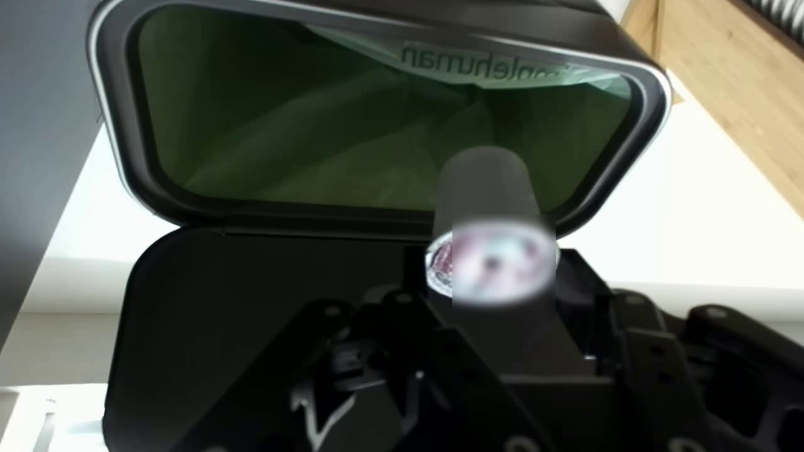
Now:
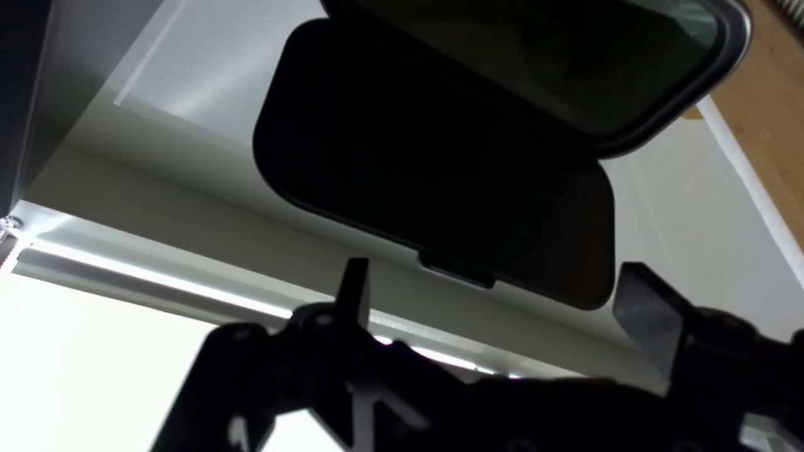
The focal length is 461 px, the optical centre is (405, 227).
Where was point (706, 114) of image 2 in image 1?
[689, 100]
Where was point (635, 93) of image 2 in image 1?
[569, 156]
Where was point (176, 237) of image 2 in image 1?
hidden
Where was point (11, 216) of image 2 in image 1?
[43, 399]
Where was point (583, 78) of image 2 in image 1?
[511, 146]
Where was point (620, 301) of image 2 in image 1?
on the gripper
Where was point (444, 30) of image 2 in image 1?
[323, 173]
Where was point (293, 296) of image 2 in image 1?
hidden
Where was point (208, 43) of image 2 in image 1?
hidden
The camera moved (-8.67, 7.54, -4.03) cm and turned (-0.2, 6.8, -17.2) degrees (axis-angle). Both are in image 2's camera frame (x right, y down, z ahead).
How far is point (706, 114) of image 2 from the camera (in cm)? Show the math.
In image 1: (689, 100)
Lens distortion: small
With the camera's turn undone = (689, 100) rotated by (0.2, -6.8, 17.2) degrees = (642, 183)
Shift in y = 183 - 114 = 69 px
Pixels from centre = 183 - 227 = -44 px
Depth = (focal length * move down - pixels from centre * move ahead) / shift = (461 * 7.54 - (-44) * (-4.03)) / 69 = (3475.94 - 177.32) / 69 = 3298.62 / 69 = 47.8 cm
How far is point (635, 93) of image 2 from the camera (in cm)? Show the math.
In image 1: (569, 156)
Lens distortion: small
With the camera's turn undone = (569, 156) rotated by (0.2, -6.8, 17.2) degrees = (524, 199)
Shift in x = 524 - 635 = -111 px
Pixels from centre = 524 - 405 = 119 px
Depth = (focal length * move right - pixels from centre * move ahead) / shift = (461 * (-8.67) - 119 * (-4.03)) / (-111) = (-3996.87 - (-479.57)) / (-111) = -3517.3 / (-111) = 31.7 cm
